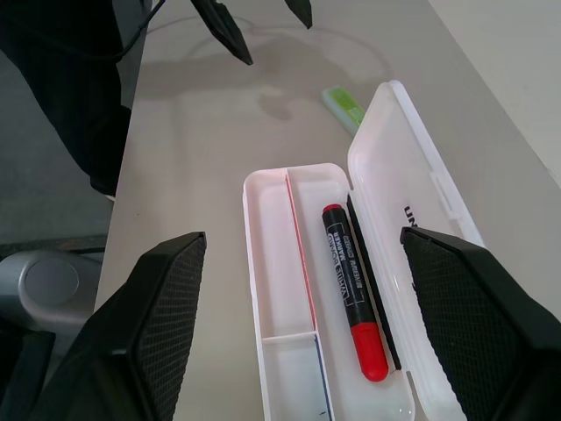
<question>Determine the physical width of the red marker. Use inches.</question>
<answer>0.7</answer>
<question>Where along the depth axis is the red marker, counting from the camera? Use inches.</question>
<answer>8.6</answer>
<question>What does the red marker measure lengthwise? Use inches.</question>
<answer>4.8</answer>
